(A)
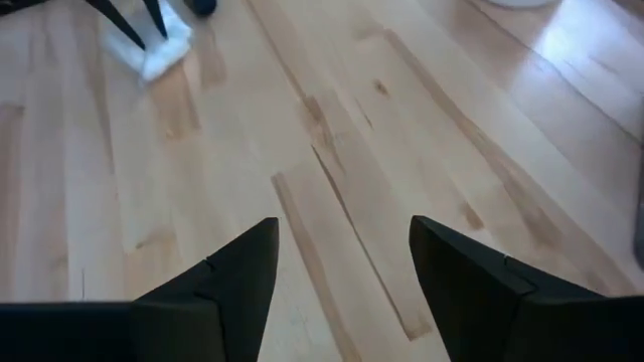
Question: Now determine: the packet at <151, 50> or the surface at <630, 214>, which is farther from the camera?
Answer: the packet at <151, 50>

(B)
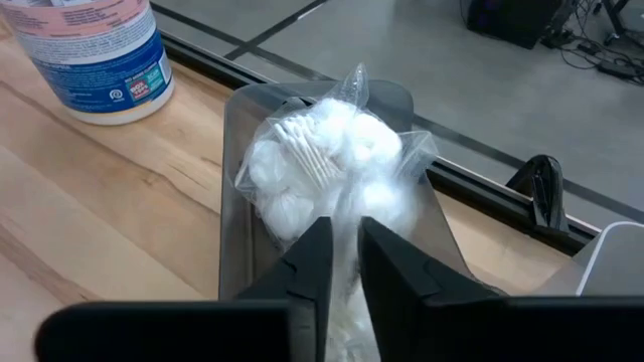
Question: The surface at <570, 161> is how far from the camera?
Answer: 61.9 in

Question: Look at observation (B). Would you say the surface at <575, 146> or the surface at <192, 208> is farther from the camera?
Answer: the surface at <575, 146>

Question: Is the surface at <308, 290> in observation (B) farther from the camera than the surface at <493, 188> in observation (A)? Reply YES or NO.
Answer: NO

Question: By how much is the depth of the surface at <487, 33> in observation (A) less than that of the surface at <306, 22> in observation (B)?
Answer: 74.2 in

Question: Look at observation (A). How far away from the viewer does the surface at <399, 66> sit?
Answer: 12.6 in

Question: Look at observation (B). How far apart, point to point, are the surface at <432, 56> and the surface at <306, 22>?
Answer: 33.9 in

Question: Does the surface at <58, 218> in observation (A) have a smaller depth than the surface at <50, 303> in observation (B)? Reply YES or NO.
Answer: NO

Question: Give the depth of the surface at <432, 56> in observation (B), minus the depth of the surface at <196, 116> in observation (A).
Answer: 68.5 in

